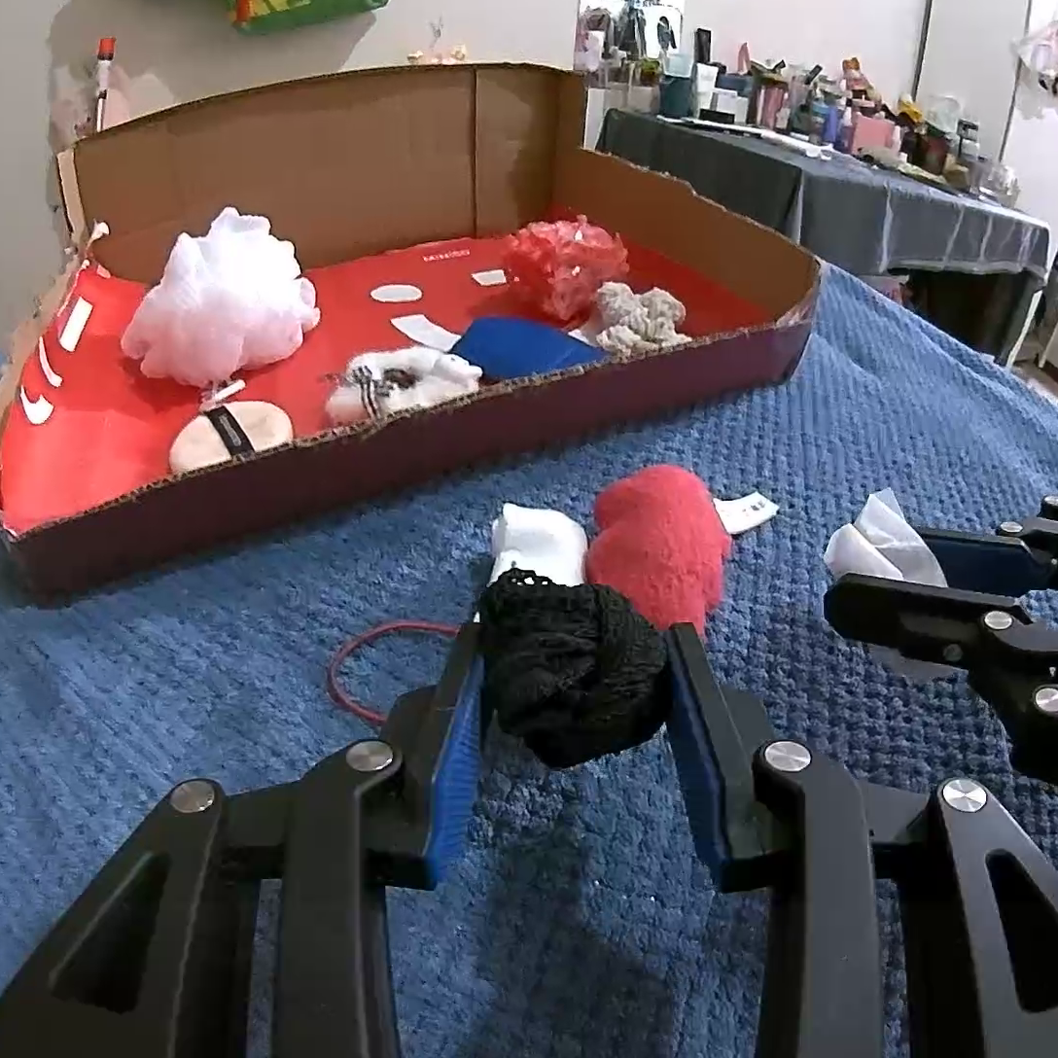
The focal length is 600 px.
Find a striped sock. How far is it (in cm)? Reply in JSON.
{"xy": [396, 379], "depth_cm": 24.5}
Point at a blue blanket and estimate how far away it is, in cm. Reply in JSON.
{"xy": [94, 744], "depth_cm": 12.1}
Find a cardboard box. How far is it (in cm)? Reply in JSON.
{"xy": [425, 472], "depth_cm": 21.1}
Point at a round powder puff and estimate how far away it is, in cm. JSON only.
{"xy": [230, 438], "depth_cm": 20.9}
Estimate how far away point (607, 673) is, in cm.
10.2
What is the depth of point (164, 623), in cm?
15.8
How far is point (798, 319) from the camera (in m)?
0.260
